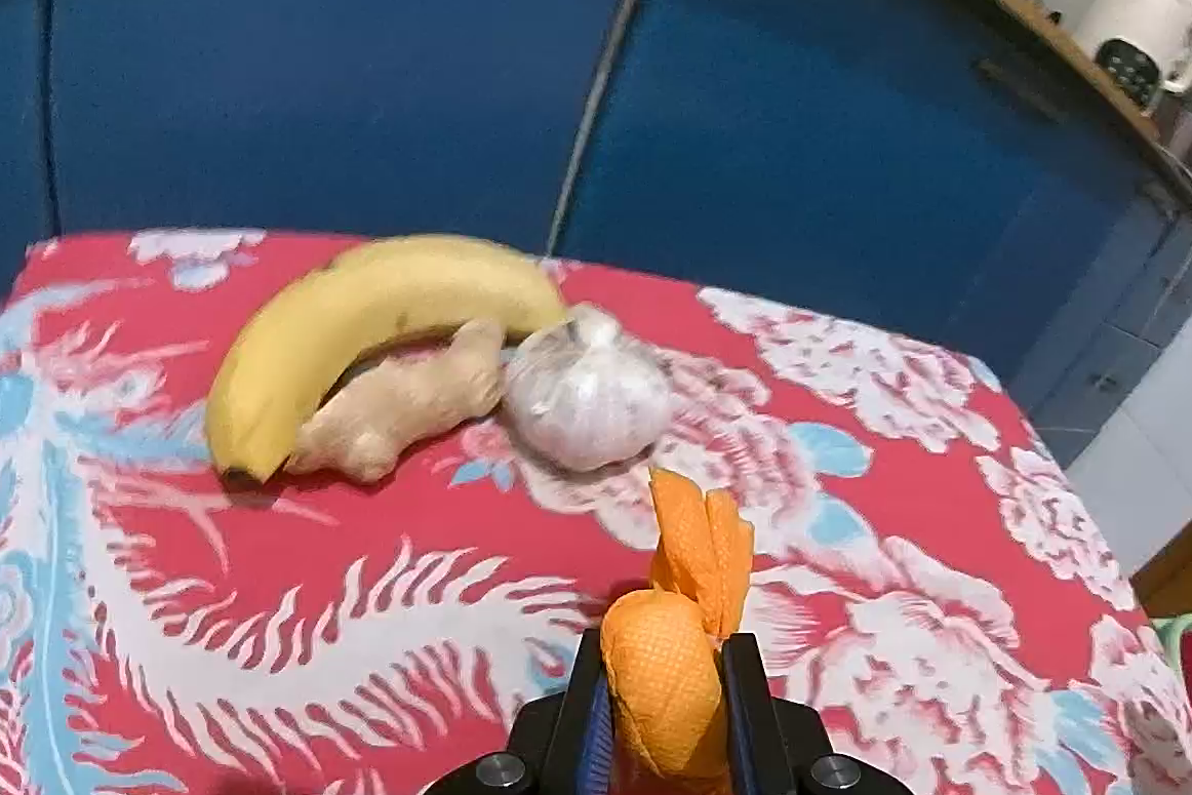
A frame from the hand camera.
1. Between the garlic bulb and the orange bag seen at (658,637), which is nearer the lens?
orange bag
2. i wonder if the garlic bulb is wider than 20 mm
Yes.
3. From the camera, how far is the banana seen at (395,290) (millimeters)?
192
